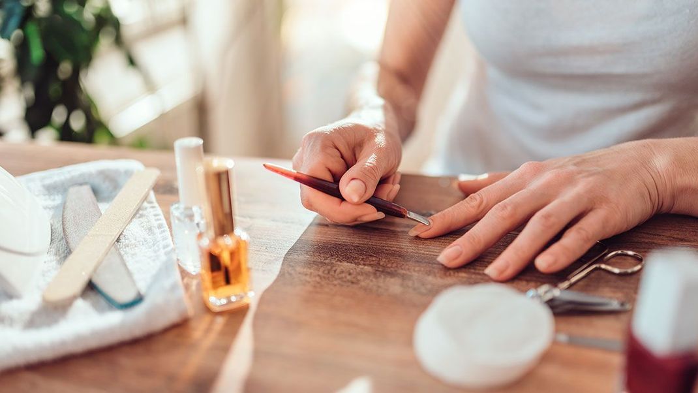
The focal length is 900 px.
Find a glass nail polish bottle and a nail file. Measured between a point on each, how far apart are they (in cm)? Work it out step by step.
Glass nail polish bottle: at (222, 243), depth ≈ 48.8 cm
Nail file: at (99, 239), depth ≈ 53.1 cm
Offset across the image ≈ 7.9 cm
Depth offset = 53.1 - 48.8 = 4.3 cm
Straight-line distance = √(offset across the image² + depth offset²) = √(7.9² + 4.3²) = 9.0 cm
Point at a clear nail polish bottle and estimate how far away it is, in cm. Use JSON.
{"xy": [188, 203], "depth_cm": 52.3}
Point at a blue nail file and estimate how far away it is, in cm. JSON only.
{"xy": [111, 264], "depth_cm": 51.2}
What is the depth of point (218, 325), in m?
0.48
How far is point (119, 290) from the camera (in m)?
0.49
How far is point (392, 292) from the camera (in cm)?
50.4
